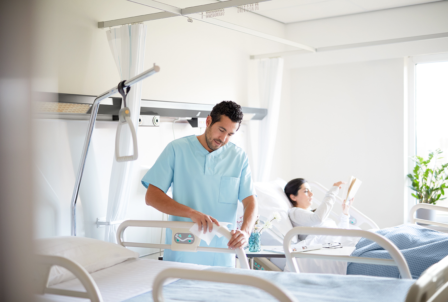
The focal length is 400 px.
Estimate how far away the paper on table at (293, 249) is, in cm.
250.8
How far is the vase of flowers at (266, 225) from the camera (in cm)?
246.5
